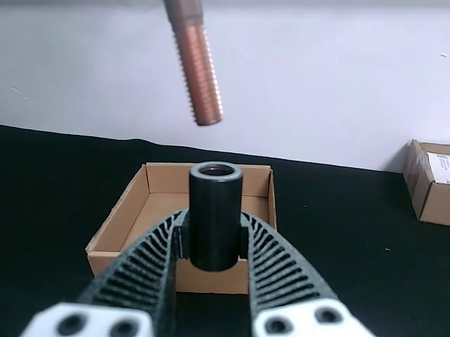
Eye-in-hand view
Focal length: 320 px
[request] The dark sleeve — how long is it in cm? A rough figure will do. Spell it out.
[reply] Four centimetres.
[request] Measure the width of the dark sleeve from the image. (in cm) A rough figure will do. Spell it out.
[reply] Two centimetres.
[request] What's nearer the camera in this picture, the cardboard box or the dark sleeve?
[reply] The dark sleeve.
